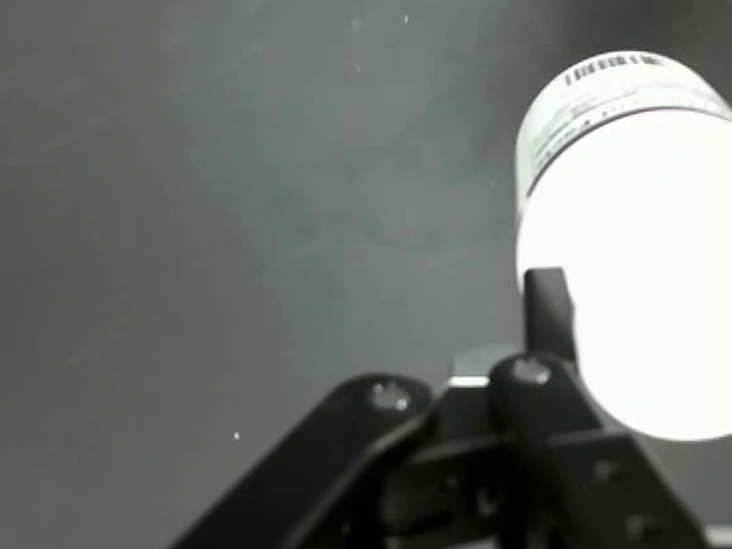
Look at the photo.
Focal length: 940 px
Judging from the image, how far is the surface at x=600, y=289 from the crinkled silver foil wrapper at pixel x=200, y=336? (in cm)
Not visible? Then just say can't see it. can't see it
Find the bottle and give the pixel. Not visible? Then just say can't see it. x=643, y=167
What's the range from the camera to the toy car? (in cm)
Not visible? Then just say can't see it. can't see it
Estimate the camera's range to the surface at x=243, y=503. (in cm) 10.2
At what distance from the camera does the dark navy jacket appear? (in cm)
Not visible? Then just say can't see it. can't see it
